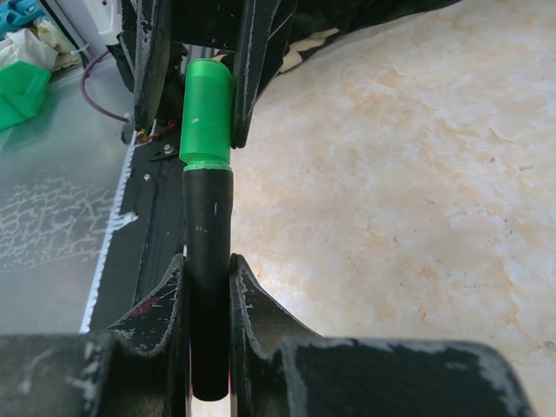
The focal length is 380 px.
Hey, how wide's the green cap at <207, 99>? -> 1.5 centimeters
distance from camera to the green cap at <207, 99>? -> 11.5 centimeters
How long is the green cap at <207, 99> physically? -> 3.4 centimeters
